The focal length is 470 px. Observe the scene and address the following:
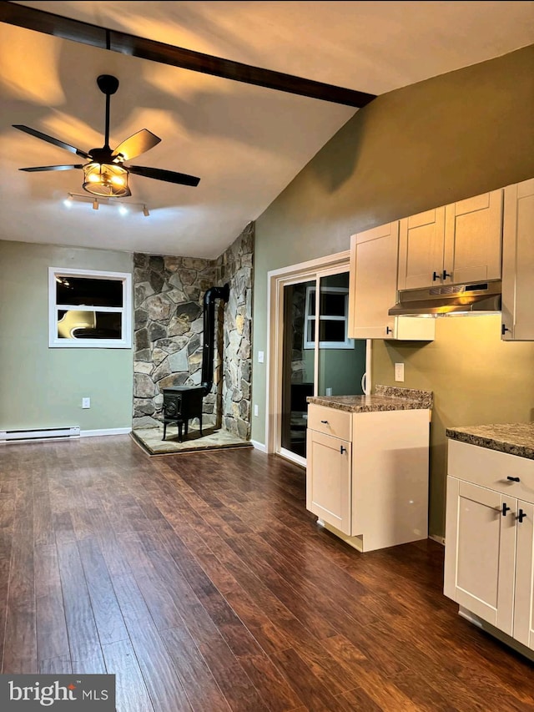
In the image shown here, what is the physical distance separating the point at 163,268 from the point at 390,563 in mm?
4926

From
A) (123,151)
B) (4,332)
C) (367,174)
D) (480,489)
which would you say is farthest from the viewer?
(4,332)

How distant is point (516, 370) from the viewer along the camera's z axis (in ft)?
8.34

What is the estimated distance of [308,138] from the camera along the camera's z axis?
4156mm

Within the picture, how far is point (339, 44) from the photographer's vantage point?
8.23 feet

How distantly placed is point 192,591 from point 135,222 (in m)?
4.27

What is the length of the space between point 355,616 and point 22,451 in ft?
14.5

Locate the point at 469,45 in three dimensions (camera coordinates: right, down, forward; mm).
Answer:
(1102, -1690, 2533)

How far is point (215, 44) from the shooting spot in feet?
8.27

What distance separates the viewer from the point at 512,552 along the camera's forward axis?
6.08 ft

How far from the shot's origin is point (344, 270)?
165 inches

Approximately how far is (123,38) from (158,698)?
129 inches

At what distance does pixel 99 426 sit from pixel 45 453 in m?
1.02

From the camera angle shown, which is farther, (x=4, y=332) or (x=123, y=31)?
(x=4, y=332)

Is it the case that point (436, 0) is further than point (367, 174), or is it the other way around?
point (367, 174)

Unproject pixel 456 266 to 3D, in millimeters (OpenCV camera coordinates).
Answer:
(1012, -476, 2480)

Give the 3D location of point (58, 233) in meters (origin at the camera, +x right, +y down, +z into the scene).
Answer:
(-2.49, -1.47, 5.56)

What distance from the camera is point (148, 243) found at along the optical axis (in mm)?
6000

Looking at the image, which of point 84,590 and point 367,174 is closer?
point 84,590

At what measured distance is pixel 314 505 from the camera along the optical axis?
3203 millimetres

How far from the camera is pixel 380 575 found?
8.49ft

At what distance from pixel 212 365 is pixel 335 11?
4912 mm

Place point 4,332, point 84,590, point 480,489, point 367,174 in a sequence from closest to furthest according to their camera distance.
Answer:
1. point 480,489
2. point 84,590
3. point 367,174
4. point 4,332
